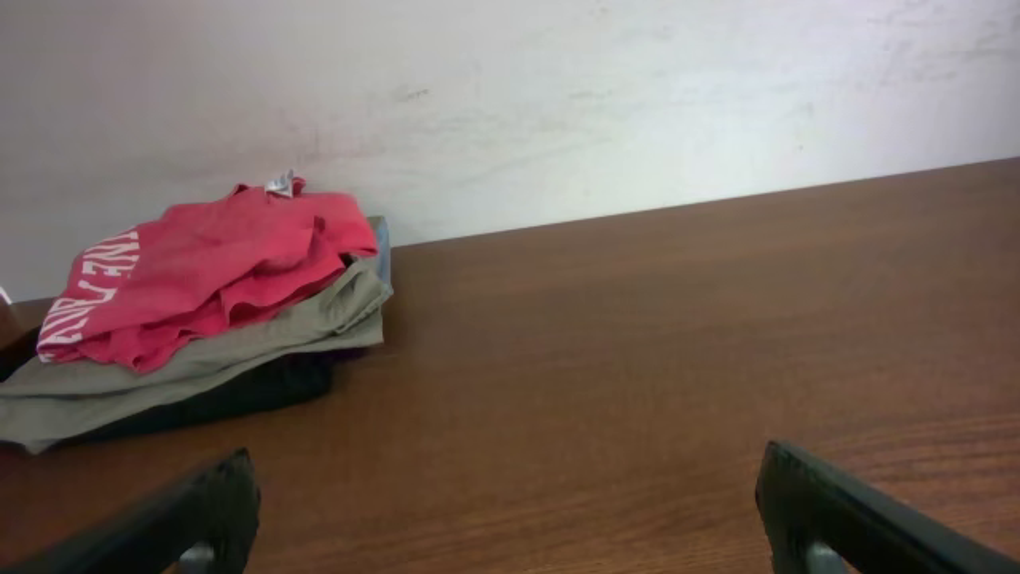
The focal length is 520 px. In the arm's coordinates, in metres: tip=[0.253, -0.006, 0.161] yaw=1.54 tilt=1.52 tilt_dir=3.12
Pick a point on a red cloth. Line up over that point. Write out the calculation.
Red cloth: pixel (200, 273)
Spot straight below the gripper: below the picture
Gap right in the picture ≈ -0.242 m
Gap up in the picture ≈ 0.270 m
Picture right, in the arm's axes = (cos(yaw), sin(yaw)) = (cos(1.54), sin(1.54)) = (0.031, 1.000)
Picture up, in the arm's axes = (-sin(yaw), cos(yaw)) = (-1.000, 0.031)
Move = gap right × picture right + gap up × picture up = -0.242 × (0.031, 1.000) + 0.270 × (-1.000, 0.031) = (-0.278, -0.234) m
Target = tip + move = (0.253, -0.006) + (-0.278, -0.234) = (-0.025, -0.240) m
Length of the move = √((-0.278)² + (-0.234)²) = 0.363 m
Lined up before the move (within 0.02 m)? 0.363 ≥ 0.02, so no
